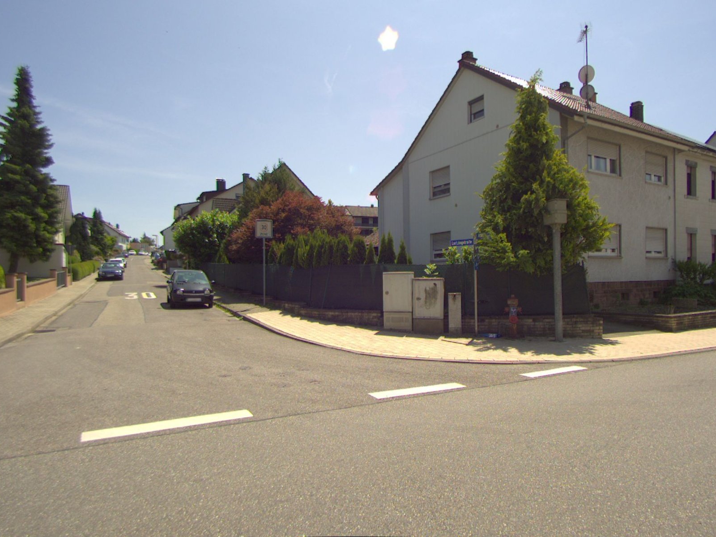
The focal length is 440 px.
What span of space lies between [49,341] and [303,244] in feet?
25.2

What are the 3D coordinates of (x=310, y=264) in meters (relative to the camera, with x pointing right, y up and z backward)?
(-1.49, 0.13, -13.91)

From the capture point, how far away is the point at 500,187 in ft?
39.8

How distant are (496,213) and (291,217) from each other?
40.6 feet

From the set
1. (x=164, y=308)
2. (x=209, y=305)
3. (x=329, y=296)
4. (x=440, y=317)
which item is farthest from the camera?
(x=209, y=305)

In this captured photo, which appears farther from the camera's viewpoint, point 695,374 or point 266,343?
point 266,343

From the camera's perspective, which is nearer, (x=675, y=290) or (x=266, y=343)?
(x=266, y=343)

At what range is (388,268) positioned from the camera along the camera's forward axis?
11994 mm

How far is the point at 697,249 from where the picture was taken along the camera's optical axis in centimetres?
2117

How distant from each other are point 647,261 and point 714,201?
6981 millimetres

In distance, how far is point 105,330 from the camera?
418 inches

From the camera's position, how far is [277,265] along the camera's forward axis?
16.3 meters

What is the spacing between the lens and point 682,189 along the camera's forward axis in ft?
68.2

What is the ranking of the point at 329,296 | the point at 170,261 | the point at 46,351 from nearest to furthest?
the point at 46,351 → the point at 329,296 → the point at 170,261

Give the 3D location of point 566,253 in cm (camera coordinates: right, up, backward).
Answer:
(527, 35, -1116)

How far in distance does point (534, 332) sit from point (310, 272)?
22.2 ft

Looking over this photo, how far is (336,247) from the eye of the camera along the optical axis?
43.2ft

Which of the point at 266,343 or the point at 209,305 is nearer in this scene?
the point at 266,343

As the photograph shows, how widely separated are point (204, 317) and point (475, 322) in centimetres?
812

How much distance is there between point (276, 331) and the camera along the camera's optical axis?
10.9 metres

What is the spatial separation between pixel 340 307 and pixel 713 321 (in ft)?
41.4

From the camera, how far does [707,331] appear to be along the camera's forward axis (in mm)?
12479

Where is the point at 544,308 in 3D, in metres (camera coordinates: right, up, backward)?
(4.73, -0.99, -11.16)
